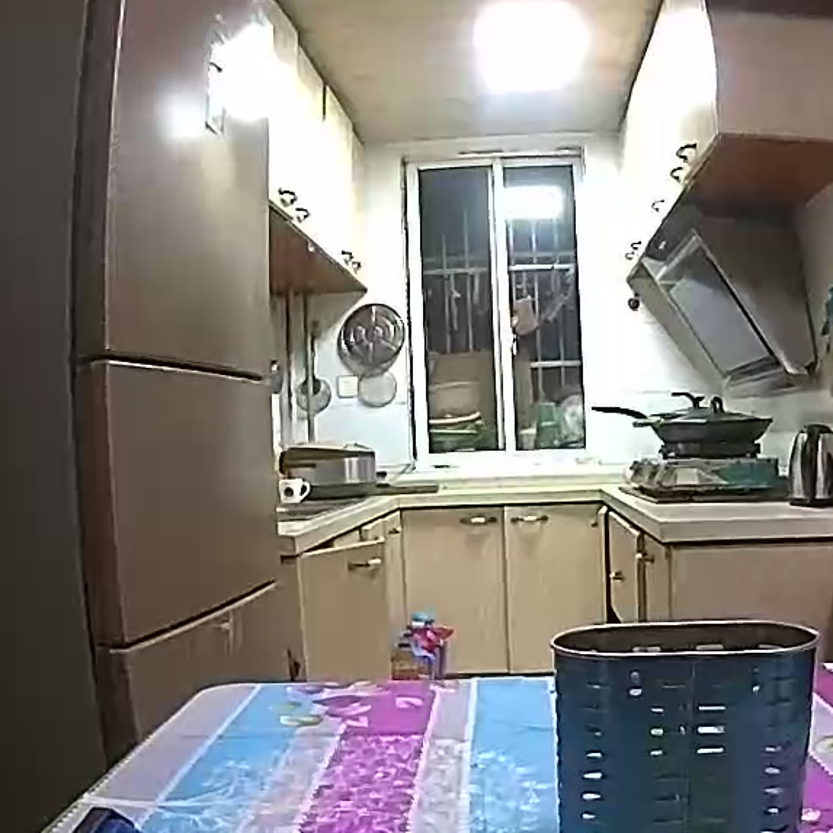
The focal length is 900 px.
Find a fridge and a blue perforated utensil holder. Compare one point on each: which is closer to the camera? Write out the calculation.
Fridge: at (39, 133), depth ~ 95.3 cm
Blue perforated utensil holder: at (678, 724), depth ~ 47.5 cm
Comparison: 47.5 < 95.3
Closer: blue perforated utensil holder
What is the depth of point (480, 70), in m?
2.92
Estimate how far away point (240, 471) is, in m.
1.36
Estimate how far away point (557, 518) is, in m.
3.38
